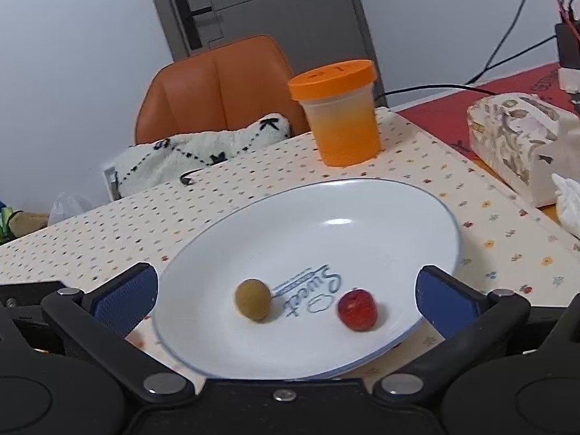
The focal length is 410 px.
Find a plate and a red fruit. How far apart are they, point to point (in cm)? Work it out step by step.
Plate: at (382, 186), depth ≈ 31.0 cm
Red fruit: at (358, 309), depth ≈ 21.7 cm
Gap across the image ≈ 7.4 cm
Depth gap = 31.0 − 21.7 = 9.3 cm
Distance = √(gap across the image² + depth gap²) = √(7.4² + 9.3²) = 11.9 cm
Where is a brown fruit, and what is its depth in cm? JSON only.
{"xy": [253, 299], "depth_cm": 25.1}
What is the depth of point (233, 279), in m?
0.302
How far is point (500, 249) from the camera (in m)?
0.246
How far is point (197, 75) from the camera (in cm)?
103.6
